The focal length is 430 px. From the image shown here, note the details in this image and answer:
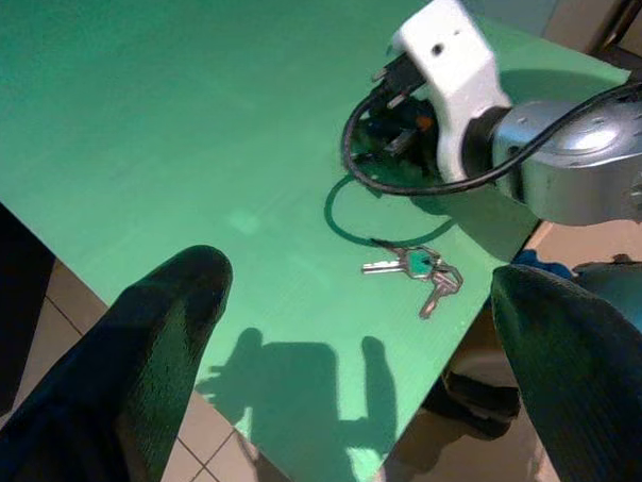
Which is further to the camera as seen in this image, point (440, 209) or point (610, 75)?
point (610, 75)

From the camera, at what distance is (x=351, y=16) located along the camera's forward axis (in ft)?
1.471

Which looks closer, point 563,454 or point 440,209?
point 563,454

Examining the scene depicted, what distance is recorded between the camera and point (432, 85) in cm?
23.3

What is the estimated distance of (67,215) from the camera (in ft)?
1.038

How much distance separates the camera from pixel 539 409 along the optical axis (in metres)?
0.082

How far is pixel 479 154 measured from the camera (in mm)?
254

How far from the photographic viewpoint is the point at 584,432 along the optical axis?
69 millimetres

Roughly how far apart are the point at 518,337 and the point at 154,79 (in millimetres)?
400

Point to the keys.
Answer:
(420, 271)

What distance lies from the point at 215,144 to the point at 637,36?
0.952 meters

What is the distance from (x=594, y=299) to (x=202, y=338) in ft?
0.248

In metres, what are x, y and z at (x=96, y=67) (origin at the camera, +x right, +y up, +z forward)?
(-0.212, 0.164, 0.406)

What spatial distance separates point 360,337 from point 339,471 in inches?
2.97

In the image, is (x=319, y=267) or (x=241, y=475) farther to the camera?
(x=241, y=475)

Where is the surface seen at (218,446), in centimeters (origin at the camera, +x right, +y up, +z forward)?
(-17.6, -35.3, 74.5)

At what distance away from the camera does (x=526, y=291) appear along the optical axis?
89mm

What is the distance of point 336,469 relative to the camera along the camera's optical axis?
9.25 inches
